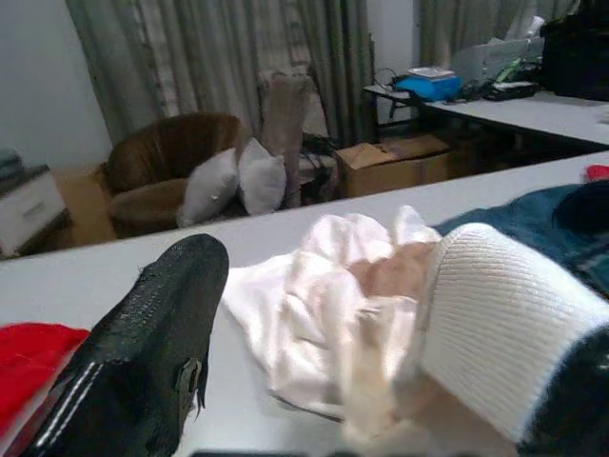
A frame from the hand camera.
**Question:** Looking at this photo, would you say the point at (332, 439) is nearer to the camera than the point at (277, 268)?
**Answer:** Yes

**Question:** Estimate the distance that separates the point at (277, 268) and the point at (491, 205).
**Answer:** About 13.6 in

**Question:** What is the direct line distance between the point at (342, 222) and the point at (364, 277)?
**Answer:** About 6.0 in

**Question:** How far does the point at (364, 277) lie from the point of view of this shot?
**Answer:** About 13.7 in

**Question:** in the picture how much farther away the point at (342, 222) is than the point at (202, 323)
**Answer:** About 16.0 in

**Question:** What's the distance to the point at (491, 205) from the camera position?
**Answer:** About 23.3 in

